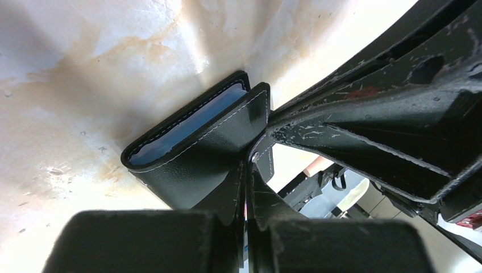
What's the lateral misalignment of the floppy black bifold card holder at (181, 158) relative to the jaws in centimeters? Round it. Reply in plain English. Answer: Probably 3 cm left.
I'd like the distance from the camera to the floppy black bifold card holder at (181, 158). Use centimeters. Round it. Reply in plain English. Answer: Maybe 11 cm.
